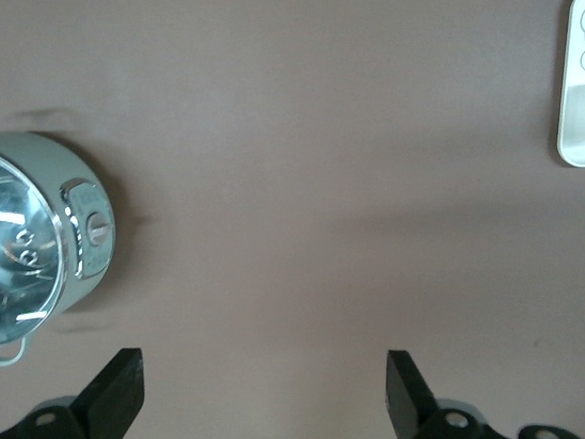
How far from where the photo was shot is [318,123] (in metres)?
0.540

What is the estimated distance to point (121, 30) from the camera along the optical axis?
1.716 ft

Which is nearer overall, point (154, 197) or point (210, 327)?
point (154, 197)

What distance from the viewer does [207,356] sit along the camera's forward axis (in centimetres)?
62.4

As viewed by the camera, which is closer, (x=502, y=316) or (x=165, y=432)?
(x=502, y=316)

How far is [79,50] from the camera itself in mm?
530

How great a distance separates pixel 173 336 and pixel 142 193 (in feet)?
0.717

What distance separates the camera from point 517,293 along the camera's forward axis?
0.581 metres

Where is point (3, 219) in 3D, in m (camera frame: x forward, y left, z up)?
(0.528, 0.373, 0.000)

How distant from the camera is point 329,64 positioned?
1.716ft

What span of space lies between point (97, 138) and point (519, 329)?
2.131 feet

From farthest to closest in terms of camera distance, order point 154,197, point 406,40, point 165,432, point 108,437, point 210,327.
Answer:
point 165,432
point 210,327
point 154,197
point 406,40
point 108,437

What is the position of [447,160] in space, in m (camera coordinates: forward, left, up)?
(0.544, -0.205, 0.078)

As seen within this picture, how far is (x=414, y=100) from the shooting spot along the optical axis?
529mm

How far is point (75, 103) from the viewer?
54.6 cm

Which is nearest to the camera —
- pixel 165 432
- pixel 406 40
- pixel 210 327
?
pixel 406 40

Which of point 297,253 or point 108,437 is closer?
point 108,437

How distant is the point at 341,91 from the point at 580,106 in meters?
0.301

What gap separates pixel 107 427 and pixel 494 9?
1.904ft

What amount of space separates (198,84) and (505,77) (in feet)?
1.287

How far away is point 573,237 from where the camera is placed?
22.06 inches

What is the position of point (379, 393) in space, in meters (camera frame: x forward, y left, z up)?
(0.626, -0.132, -0.263)

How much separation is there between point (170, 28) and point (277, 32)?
0.447ft
